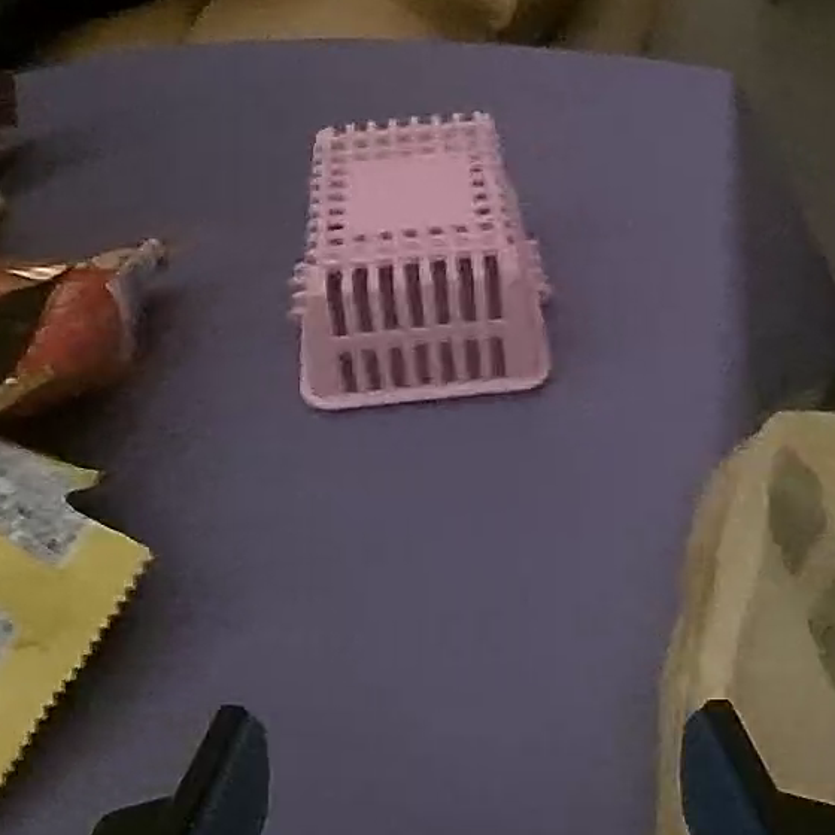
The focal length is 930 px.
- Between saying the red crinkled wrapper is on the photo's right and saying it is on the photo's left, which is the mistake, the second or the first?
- the first
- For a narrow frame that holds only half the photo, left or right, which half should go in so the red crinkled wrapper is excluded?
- right
